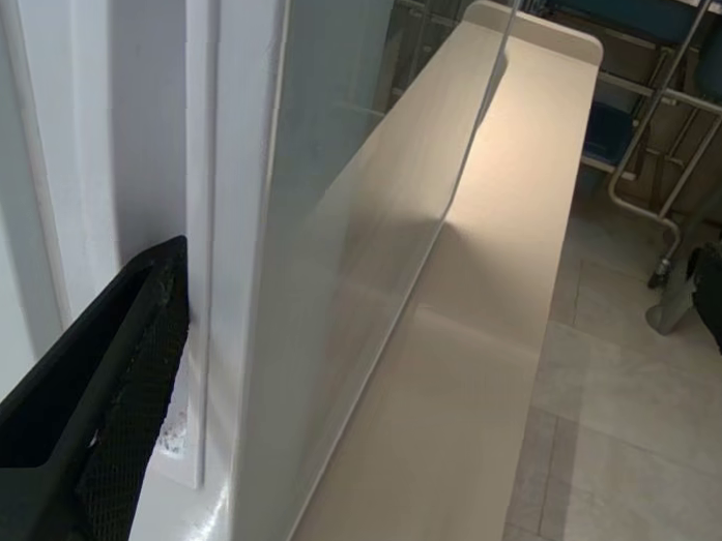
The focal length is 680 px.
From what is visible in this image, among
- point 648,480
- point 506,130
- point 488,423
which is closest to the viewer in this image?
point 488,423

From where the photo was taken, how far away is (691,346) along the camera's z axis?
1891 mm

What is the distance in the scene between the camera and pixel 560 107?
77.3cm

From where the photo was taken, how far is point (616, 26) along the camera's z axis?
1736mm

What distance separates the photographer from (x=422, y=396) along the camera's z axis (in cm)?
42.6

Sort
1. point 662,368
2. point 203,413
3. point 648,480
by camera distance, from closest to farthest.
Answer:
point 203,413, point 648,480, point 662,368

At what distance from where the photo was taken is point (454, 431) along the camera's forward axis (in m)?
0.410

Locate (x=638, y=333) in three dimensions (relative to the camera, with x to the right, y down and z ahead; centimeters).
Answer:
(78.9, 17.9, 187.7)

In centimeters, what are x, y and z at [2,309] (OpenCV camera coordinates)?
(-8.1, 0.9, 15.5)

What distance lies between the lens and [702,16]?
5.303 feet

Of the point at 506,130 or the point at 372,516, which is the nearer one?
the point at 372,516

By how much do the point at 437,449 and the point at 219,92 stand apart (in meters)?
0.327

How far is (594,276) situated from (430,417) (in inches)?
68.22

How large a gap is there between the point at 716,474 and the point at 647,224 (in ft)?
3.182

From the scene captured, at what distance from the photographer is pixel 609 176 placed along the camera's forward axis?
199.1cm

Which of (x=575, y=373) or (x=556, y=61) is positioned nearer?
(x=556, y=61)

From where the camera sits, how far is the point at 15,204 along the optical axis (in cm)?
13.7

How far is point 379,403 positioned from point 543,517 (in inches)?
44.59

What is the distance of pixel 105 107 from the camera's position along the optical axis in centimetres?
11.9

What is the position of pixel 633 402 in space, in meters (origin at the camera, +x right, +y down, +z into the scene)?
(0.697, 0.339, 1.684)

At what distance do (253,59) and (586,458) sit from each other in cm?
159.0

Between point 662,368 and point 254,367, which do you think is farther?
point 662,368

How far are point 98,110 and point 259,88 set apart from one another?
32 millimetres
